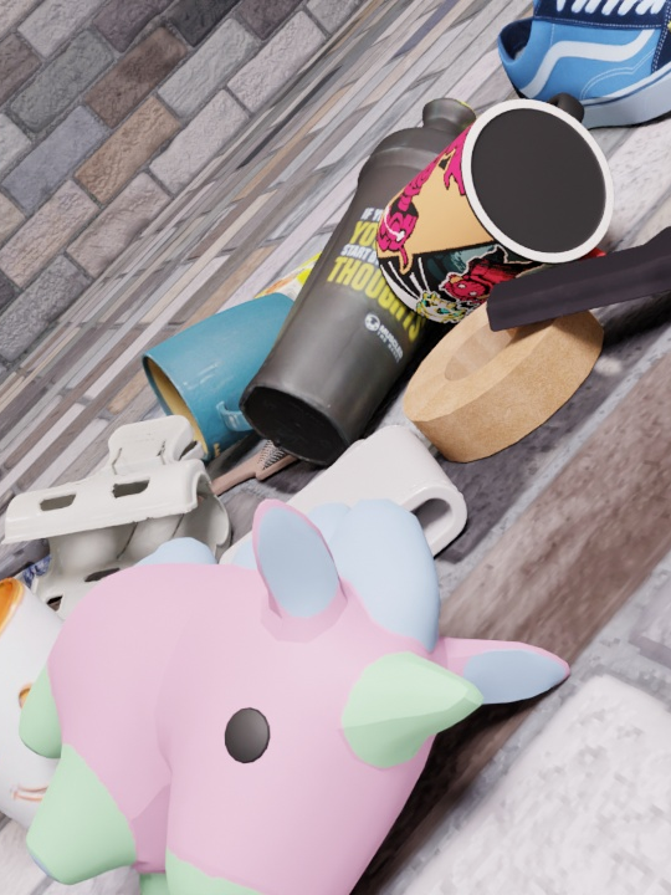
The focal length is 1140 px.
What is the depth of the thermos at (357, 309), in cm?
66.2
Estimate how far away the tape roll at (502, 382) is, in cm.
52.6
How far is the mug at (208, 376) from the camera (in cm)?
75.2
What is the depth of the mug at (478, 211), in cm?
58.5
